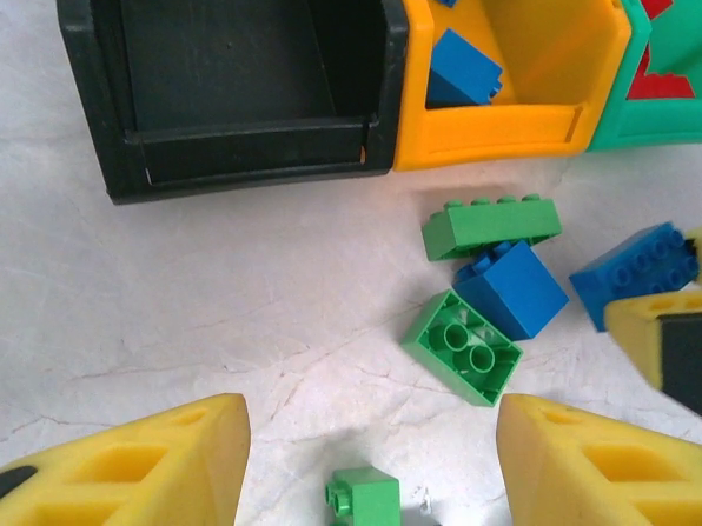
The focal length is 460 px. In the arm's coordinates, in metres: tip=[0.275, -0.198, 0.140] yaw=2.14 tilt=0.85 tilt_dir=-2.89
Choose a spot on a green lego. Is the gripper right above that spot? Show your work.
Green lego: pixel (451, 340)
Spot straight below the gripper: (279, 414)
Offset right in the picture ≈ 0.077 m
Offset up in the picture ≈ 0.033 m
Picture right, in the arm's axes = (cos(yaw), sin(yaw)) = (cos(2.14), sin(2.14)) = (-0.539, 0.842)
Picture up, in the arm's axes = (-sin(yaw), cos(yaw)) = (-0.842, -0.539)
Move = offset right * picture right + offset up * picture up = 0.077 * (-0.539, 0.842) + 0.033 * (-0.842, -0.539) = (-0.069, 0.047) m
New position = tip + move = (0.275, -0.198) + (-0.069, 0.047) = (0.206, -0.151) m
Distance to move = sqrt((-0.069)^2 + 0.047^2) = 0.083 m
Lined up (within 0.02 m)? 0.083 >= 0.02, so no
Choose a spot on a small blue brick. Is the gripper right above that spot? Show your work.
Small blue brick: pixel (653, 264)
Spot straight below the gripper: (279, 414)
Offset right in the picture ≈ 0.174 m
Offset up in the picture ≈ 0.069 m
Picture right, in the arm's axes = (cos(yaw), sin(yaw)) = (cos(2.14), sin(2.14)) = (-0.539, 0.842)
Picture up, in the arm's axes = (-sin(yaw), cos(yaw)) = (-0.842, -0.539)
Move = offset right * picture right + offset up * picture up = 0.174 * (-0.539, 0.842) + 0.069 * (-0.842, -0.539) = (-0.152, 0.109) m
New position = tip + move = (0.275, -0.198) + (-0.152, 0.109) = (0.123, -0.089) m
Distance to move = sqrt((-0.152)^2 + 0.109^2) = 0.187 m
Lined up (within 0.02 m)? 0.187 >= 0.02, so no
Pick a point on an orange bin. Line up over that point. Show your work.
Orange bin: pixel (545, 19)
Spot straight below the gripper: (279, 414)
Offset right in the picture ≈ 0.130 m
Offset up in the picture ≈ 0.210 m
Picture right, in the arm's axes = (cos(yaw), sin(yaw)) = (cos(2.14), sin(2.14)) = (-0.539, 0.842)
Picture up, in the arm's axes = (-sin(yaw), cos(yaw)) = (-0.842, -0.539)
Move = offset right * picture right + offset up * picture up = 0.130 * (-0.539, 0.842) + 0.210 * (-0.842, -0.539) = (-0.247, -0.004) m
New position = tip + move = (0.275, -0.198) + (-0.247, -0.004) = (0.028, -0.202) m
Distance to move = sqrt((-0.247)^2 + (-0.004)^2) = 0.247 m
Lined up to begin with (within 0.02 m)? 0.247 >= 0.02, so no
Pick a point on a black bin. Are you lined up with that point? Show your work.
Black bin: pixel (224, 73)
Spot straight below the gripper: (279, 414)
Offset right in the picture ≈ -0.040 m
Offset up in the picture ≈ 0.164 m
Picture right, in the arm's axes = (cos(yaw), sin(yaw)) = (cos(2.14), sin(2.14)) = (-0.539, 0.842)
Picture up, in the arm's axes = (-sin(yaw), cos(yaw)) = (-0.842, -0.539)
Move = offset right * picture right + offset up * picture up = -0.040 * (-0.539, 0.842) + 0.164 * (-0.842, -0.539) = (-0.117, -0.122) m
New position = tip + move = (0.275, -0.198) + (-0.117, -0.122) = (0.158, -0.320) m
Distance to move = sqrt((-0.117)^2 + (-0.122)^2) = 0.169 m
Lined up (within 0.02 m)? 0.169 >= 0.02, so no
